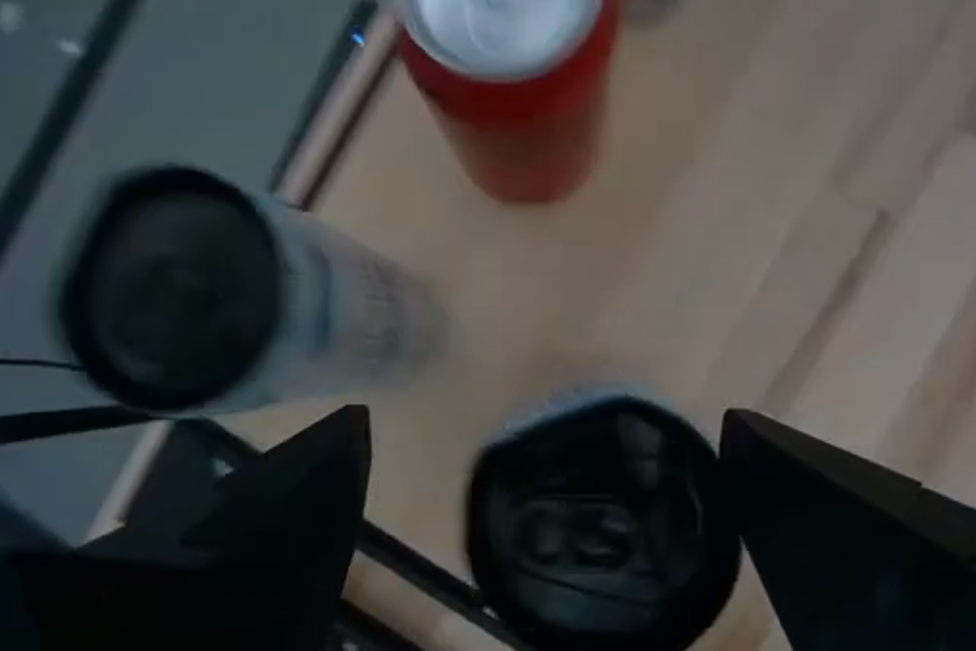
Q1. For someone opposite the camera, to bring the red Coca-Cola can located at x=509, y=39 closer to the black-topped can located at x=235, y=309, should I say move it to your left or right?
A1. right

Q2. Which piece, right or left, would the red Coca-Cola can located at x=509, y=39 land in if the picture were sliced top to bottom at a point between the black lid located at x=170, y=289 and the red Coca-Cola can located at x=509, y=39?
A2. right

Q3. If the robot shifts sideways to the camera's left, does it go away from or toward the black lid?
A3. toward

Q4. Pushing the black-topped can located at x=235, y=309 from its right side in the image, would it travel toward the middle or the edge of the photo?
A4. the edge

